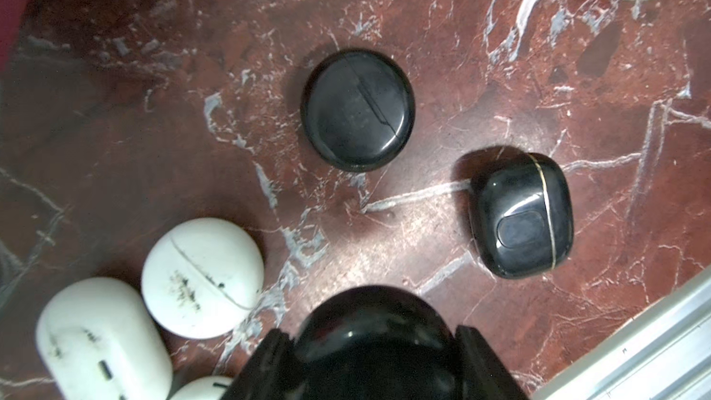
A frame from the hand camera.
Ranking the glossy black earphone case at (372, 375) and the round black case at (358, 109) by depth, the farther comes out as the round black case.
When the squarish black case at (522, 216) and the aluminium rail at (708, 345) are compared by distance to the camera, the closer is the squarish black case.
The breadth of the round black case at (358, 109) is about 4.7cm.
